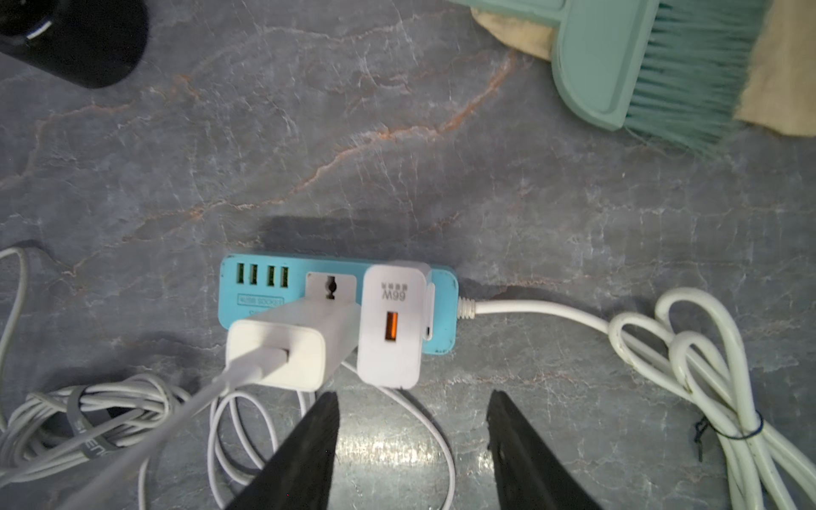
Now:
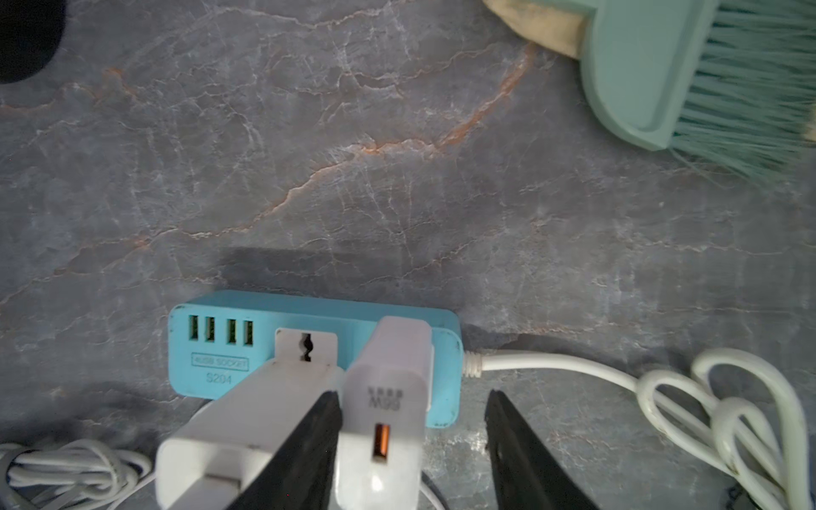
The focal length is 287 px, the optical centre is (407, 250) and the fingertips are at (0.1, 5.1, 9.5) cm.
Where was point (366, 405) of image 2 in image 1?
[380, 297]
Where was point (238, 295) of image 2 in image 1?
[273, 253]
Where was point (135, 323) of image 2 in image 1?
[186, 281]
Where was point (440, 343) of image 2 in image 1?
[439, 281]
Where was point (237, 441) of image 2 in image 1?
[287, 322]
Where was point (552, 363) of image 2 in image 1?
[536, 307]
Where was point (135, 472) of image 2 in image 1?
[180, 404]
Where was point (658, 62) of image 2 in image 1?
[612, 60]
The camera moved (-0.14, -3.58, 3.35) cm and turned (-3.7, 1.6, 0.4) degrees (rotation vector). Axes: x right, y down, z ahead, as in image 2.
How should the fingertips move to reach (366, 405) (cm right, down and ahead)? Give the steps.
Match in image 1: (380, 297)
Lens distortion: small
Without the rotation = (380, 297) rotated by (3.7, -1.6, -0.4) degrees = (372, 278)
Shift in y = 278 - 405 = -127 px
Pixels from centre = 278 - 250 = 28 px
Depth = (focal length · move down - pixels from centre · move ahead) / shift = (287 · (-3.58) - 28 · 3.35) / (-127) = (-1027.46 - 93.8) / (-127) = -1121.26 / (-127) = 8.8 cm
Right of the camera ≈ -1.3 cm
Down from the camera ≈ 4.5 cm
From the fingertips = (right, down, depth) - fingertips = (-1.3, 4.5, 8.8) - (0.1, 5.1, 9.5) = (-1.4, -0.6, -0.7) cm
Would the fingertips close on that exact spot? yes
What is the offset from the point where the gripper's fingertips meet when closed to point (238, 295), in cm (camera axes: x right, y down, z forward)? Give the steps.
Match in image 1: (273, 253)
Lens distortion: small
Without the rotation = (273, 253) rotated by (3.7, -1.6, -0.4) degrees = (263, 235)
Shift in y = 235 - 295 = -60 px
Pixels from centre = 235 - 250 = -15 px
Depth = (focal length · move down - pixels from centre · move ahead) / shift = (287 · (-3.58) - (-15) · 3.35) / (-60) = (-1027.46 - (-50.25)) / (-60) = -977.21 / (-60) = 16.3 cm
Right of the camera ≈ -9.7 cm
Down from the camera ≈ 2.4 cm
From the fingertips = (right, down, depth) - fingertips = (-9.7, 2.4, 16.3) - (0.1, 5.1, 9.5) = (-9.8, -2.7, 6.8) cm
Would the fingertips close on that exact spot? no
